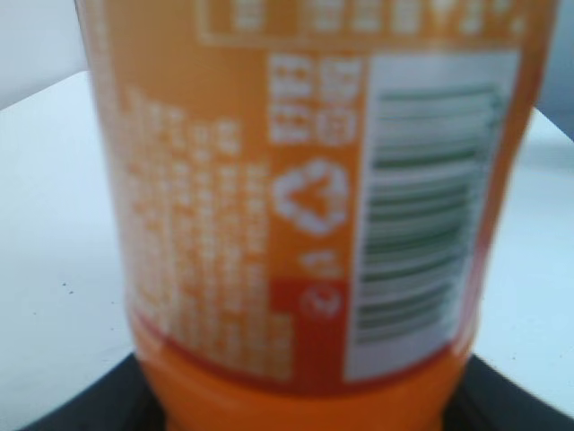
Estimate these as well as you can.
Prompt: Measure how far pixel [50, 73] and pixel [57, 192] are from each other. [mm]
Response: 329 mm

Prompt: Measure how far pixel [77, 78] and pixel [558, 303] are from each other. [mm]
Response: 595 mm

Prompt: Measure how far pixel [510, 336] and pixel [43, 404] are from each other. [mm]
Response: 208 mm

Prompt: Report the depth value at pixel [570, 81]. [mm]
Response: 584 mm

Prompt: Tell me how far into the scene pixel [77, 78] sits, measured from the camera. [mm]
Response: 593 mm

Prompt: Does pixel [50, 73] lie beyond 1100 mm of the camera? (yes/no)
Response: no

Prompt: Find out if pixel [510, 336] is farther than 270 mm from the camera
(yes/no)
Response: no

